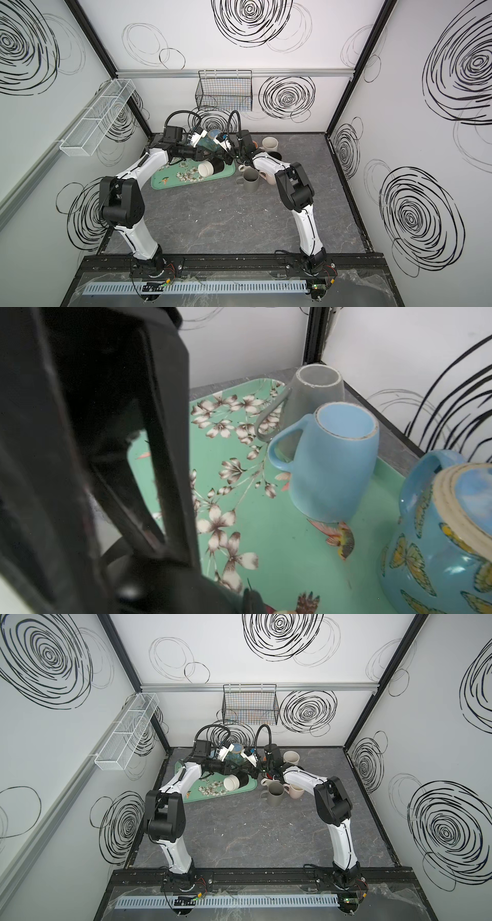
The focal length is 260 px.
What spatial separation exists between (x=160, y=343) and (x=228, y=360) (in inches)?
20.52

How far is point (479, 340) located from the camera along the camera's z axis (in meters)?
0.332

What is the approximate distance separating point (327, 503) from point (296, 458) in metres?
0.054

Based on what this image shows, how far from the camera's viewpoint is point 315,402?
30.9cm

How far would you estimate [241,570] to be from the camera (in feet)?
0.876

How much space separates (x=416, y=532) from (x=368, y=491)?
0.130 m

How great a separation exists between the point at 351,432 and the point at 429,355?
24.7 cm

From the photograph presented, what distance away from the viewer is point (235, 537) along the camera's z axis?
0.955 ft

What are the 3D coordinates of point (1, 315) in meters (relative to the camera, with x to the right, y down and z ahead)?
(-0.045, -0.025, 0.044)

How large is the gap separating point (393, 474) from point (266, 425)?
7.17 inches

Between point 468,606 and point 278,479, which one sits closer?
point 468,606

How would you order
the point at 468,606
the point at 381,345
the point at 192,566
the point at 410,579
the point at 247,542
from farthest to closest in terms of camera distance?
the point at 381,345 → the point at 247,542 → the point at 410,579 → the point at 468,606 → the point at 192,566

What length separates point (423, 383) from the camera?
0.405 meters

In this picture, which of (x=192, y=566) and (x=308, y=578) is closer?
(x=192, y=566)

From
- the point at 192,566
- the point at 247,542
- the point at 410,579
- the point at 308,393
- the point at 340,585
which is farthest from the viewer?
the point at 308,393

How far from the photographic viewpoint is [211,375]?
58.0 cm

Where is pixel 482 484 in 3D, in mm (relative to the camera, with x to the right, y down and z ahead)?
(159, 15, 192)

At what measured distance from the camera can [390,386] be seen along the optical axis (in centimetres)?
45.6

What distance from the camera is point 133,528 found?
0.287 ft

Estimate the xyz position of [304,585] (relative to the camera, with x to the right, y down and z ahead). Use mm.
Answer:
(55, 112, 258)

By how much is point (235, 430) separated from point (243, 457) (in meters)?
0.060

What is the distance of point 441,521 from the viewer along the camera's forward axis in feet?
0.597

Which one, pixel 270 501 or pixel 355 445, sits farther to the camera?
pixel 270 501
